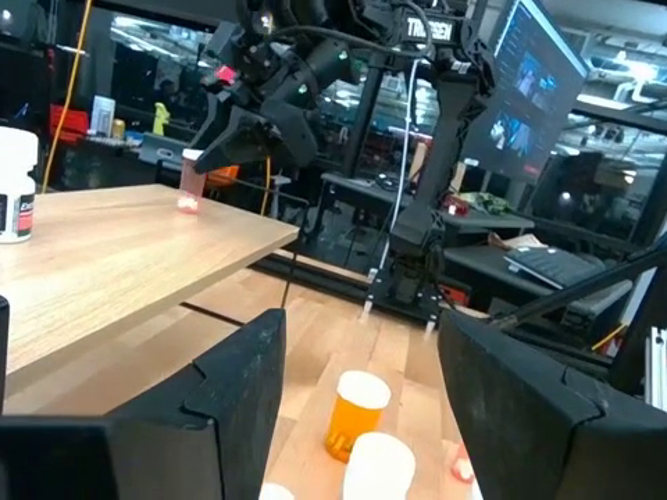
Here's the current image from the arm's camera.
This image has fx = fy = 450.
In gripper-forward terms, how far away is the white cap at (3, 145) from the tips?
Answer:
roughly 6.8 inches
Lateral offset direction of the white cap at (3, 145) relative to the TCP: left or right?
Answer:
left
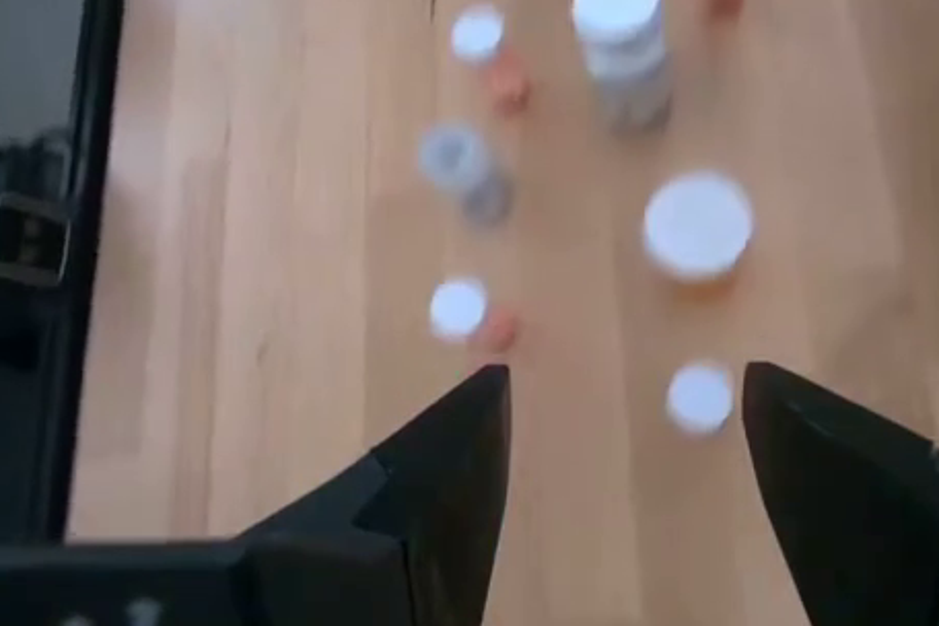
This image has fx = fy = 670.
In gripper-forward terms, how far away is the small bottle at (458, 163) from the tips?
Answer:
roughly 8.7 inches
Lateral offset direction of the small bottle at (458, 163) relative to the TCP: left or right?
Answer:
left
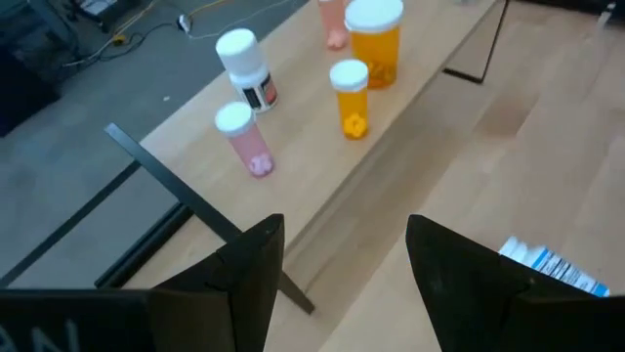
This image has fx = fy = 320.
In gripper-forward terms, how far away is the round white cap at (235, 118) from the tips?
Answer:
roughly 5.0 inches
Lateral offset direction of the round white cap at (235, 118) relative to the TCP: left or right?
Answer:
left
